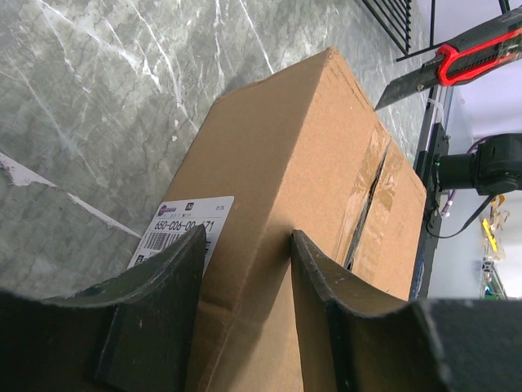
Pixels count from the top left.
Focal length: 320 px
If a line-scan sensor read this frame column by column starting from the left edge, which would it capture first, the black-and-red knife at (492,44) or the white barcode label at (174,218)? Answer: the white barcode label
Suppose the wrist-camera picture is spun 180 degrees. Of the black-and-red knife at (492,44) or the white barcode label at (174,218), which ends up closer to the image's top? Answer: the white barcode label
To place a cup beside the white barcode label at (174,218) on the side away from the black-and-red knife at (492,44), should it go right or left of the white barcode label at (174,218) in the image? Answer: left
